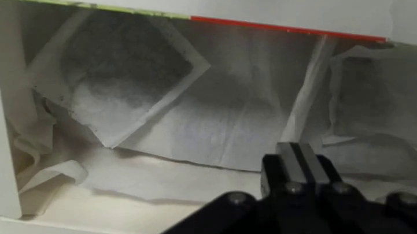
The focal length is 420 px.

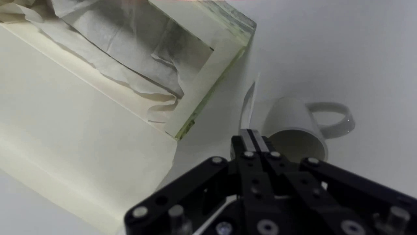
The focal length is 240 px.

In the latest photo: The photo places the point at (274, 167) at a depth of 4.7 inches.
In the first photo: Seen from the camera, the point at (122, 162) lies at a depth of 10.3 inches.
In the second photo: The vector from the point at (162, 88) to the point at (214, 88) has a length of 3.8 inches.
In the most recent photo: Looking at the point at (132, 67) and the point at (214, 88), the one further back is the point at (132, 67).
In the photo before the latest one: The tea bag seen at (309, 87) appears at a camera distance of 8.7 inches.
